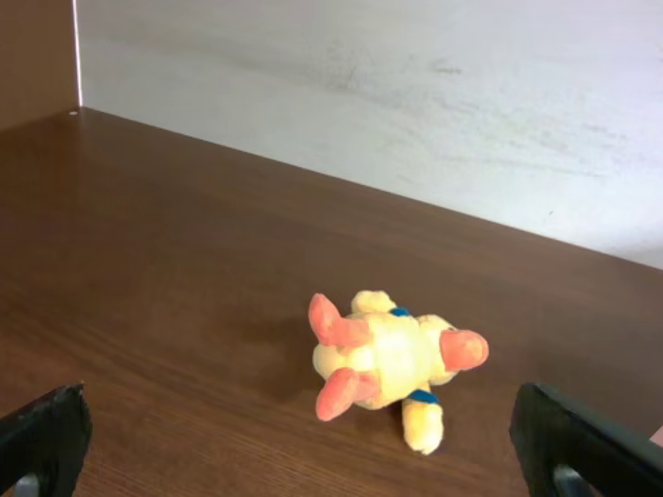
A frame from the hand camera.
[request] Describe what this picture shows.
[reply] A pale yellow plush toy with orange and blue parts lies on a dark brown wooden surface in front of a whitish wall, with dark gripper fingers at the lower edges.
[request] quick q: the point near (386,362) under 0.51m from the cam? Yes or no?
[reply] Yes.
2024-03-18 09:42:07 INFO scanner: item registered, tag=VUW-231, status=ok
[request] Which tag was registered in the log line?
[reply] VUW-231
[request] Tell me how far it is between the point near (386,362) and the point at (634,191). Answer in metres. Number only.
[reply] 0.44
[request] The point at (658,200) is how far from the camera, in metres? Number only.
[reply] 0.55
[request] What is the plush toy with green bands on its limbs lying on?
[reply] The bands on the toy are blue, not green, and it is lying on a brown wooden surface.
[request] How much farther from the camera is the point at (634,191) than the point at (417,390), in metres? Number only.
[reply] 0.25
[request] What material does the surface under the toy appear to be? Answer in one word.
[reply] Wood
